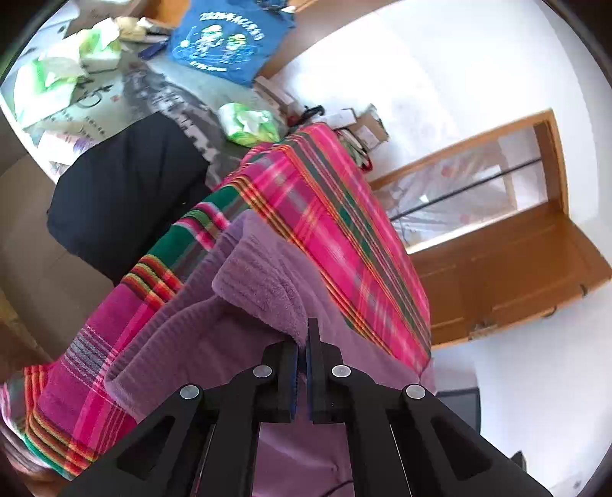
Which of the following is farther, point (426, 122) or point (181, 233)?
point (426, 122)

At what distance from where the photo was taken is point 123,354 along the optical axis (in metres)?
0.103

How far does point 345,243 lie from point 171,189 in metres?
0.278

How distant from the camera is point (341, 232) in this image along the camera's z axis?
384 mm

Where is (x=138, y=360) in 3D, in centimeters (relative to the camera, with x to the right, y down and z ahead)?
(-9.5, 5.5, 10.2)

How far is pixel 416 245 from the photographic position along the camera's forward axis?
6.494ft

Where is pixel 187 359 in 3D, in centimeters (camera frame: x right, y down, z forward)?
(-7.5, 6.2, 12.9)

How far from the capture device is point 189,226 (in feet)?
0.581

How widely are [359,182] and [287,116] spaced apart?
36.66 inches

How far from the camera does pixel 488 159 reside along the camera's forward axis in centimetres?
126.4

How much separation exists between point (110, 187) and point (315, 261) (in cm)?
27.7

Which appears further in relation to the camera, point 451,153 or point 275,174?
point 451,153

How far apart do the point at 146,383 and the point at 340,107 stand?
1.504 m

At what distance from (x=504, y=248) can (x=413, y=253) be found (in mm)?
872

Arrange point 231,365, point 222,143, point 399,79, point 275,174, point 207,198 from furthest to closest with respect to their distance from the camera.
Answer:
point 399,79, point 222,143, point 275,174, point 207,198, point 231,365

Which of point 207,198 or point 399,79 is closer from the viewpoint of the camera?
point 207,198

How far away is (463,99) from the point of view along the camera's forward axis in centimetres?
88.7

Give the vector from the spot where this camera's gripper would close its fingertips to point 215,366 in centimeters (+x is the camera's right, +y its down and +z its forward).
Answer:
(-6.0, 3.4, 0.9)

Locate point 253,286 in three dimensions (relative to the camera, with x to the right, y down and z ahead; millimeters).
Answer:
(-24, 11, 109)

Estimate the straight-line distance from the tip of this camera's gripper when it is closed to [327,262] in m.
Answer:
0.199

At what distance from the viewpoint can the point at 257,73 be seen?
0.495m

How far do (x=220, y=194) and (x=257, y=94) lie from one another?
57.5cm

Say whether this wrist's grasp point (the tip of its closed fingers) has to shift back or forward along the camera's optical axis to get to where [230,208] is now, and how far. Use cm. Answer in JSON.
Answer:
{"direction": "forward", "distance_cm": 8.5}

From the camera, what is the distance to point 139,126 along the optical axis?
22.6cm

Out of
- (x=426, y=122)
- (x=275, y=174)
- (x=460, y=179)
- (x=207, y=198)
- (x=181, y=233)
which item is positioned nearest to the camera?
(x=181, y=233)

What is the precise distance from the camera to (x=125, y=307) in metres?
0.119

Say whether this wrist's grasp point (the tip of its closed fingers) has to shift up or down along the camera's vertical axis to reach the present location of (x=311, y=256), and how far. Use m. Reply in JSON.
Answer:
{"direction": "up", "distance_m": 0.043}
